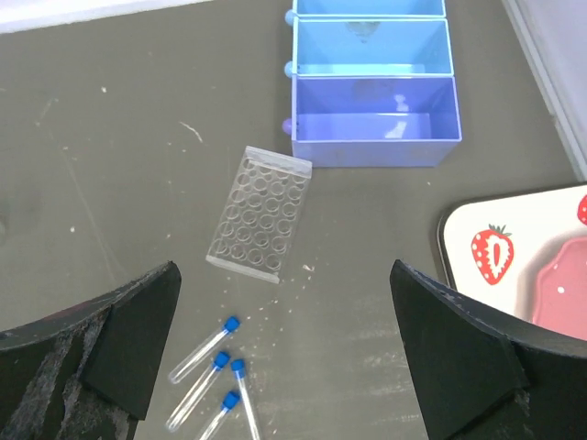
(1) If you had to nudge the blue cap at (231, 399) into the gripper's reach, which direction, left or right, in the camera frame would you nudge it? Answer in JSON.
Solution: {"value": "right"}
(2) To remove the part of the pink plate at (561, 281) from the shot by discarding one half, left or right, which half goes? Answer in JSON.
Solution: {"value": "right"}
